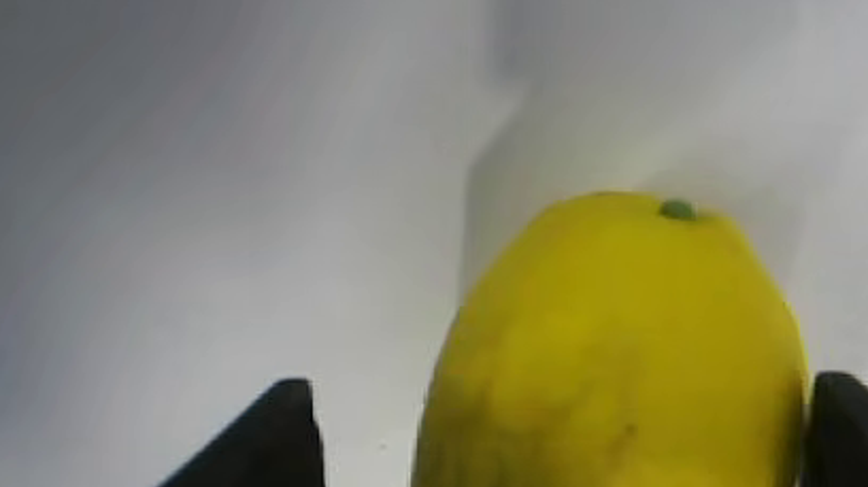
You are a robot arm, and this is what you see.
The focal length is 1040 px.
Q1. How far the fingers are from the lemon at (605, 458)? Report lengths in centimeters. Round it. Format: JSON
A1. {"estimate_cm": 2}

